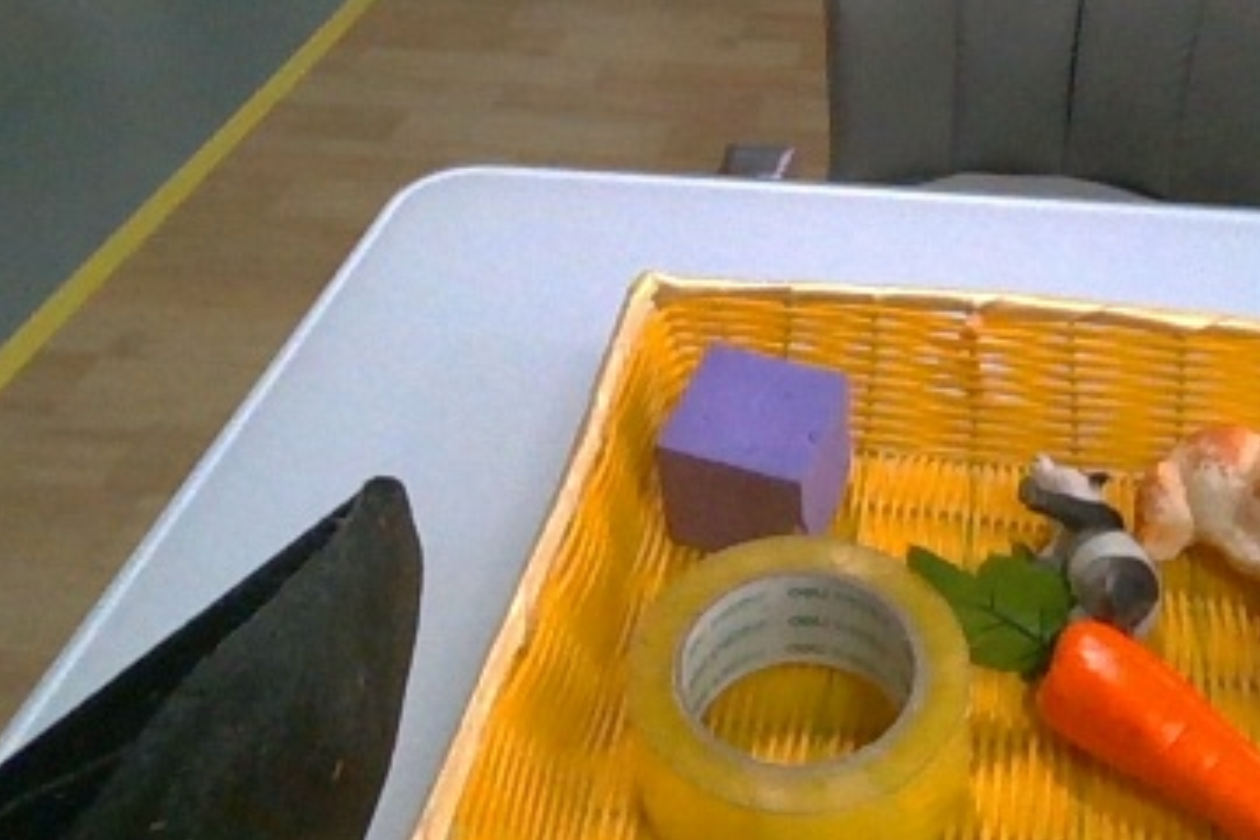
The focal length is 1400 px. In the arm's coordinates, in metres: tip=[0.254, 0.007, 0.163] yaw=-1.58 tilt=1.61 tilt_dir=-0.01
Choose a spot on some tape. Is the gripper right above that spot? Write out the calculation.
Tape: pixel (813, 834)
Going straight down, the gripper lands: below the image
Gap right in the image ~ -0.008 m
Gap up in the image ~ 0.201 m
Image right, in the arm's axes = (cos(yaw), sin(yaw)) = (cos(-1.58), sin(-1.58)) = (-0.009, -1.000)
Image up, in the arm's axes = (-sin(yaw), cos(yaw)) = (1.000, -0.009)
Move = gap right * image right + gap up * image up = -0.008 * (-0.009, -1.000) + 0.201 * (1.000, -0.009) = (0.201, 0.006) m
Target = tip + move = (0.254, 0.007) + (0.201, 0.006) = (0.455, 0.013) m
Distance to move = sqrt(0.201**2 + 0.006**2) = 0.201 m
Lined up (within 0.02 m)? 0.201 >= 0.02, so no
